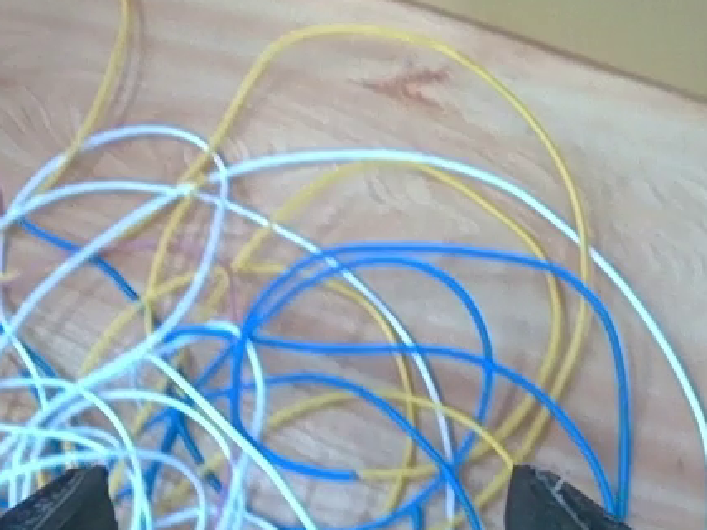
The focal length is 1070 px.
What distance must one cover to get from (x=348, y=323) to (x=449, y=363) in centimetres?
3.0

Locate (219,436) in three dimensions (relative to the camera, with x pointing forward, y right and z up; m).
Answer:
(0.275, -0.035, -0.045)

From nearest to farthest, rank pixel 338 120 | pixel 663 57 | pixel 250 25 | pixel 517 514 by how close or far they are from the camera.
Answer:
1. pixel 517 514
2. pixel 663 57
3. pixel 338 120
4. pixel 250 25

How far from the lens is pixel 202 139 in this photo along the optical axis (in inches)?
12.46

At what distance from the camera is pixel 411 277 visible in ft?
0.935

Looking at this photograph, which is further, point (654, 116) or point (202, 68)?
point (202, 68)

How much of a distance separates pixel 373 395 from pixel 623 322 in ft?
0.212

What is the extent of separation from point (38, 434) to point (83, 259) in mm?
50

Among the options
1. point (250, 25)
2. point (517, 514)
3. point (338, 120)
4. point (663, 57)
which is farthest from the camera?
point (250, 25)

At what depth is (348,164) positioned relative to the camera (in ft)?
0.992

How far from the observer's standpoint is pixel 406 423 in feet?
0.877

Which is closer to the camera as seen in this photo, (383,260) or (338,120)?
(383,260)

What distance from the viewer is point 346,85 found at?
313mm

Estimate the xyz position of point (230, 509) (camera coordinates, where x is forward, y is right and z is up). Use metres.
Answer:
(0.269, -0.032, -0.063)

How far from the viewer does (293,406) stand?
278 mm

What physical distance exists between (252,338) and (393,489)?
0.057 meters

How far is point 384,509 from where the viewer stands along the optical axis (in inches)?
10.31

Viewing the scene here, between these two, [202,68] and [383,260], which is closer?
[383,260]

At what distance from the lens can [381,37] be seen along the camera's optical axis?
315 mm

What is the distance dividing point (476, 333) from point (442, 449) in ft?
0.102

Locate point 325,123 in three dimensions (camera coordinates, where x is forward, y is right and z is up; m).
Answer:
(0.309, -0.008, 0.039)

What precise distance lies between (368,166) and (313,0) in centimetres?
5.9

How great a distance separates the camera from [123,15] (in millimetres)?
343
